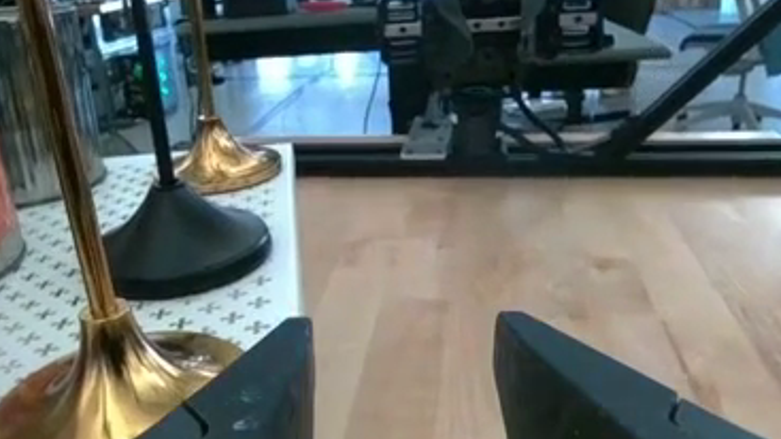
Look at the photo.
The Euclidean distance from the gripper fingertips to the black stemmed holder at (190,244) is 14.6 centimetres.
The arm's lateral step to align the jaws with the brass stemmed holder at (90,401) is 6.3 centimetres left.
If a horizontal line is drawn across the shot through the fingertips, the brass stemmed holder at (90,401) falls below it.
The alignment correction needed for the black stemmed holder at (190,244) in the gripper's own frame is 6.2 centimetres left and 3.6 centimetres down.
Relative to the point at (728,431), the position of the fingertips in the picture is higher.
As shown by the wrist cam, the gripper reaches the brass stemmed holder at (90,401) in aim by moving down.
